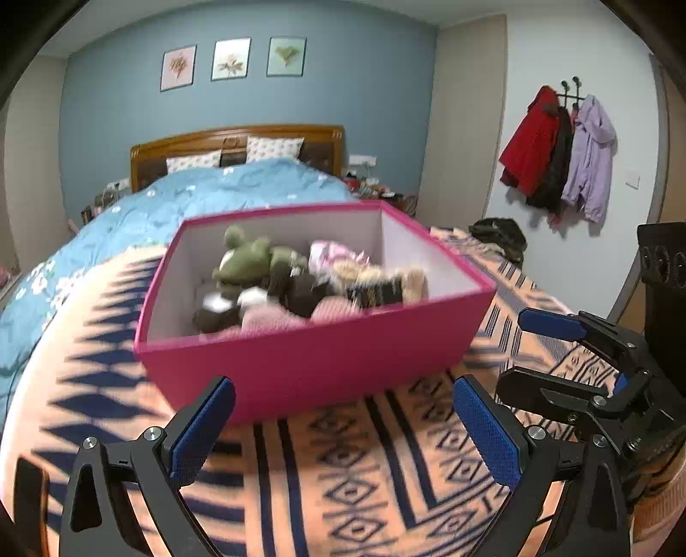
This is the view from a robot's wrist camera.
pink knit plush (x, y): x=275, y=319
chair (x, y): no chair in view
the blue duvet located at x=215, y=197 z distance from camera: 99.1 cm
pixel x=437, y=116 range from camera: 182.8 cm
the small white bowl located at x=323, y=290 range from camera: not found
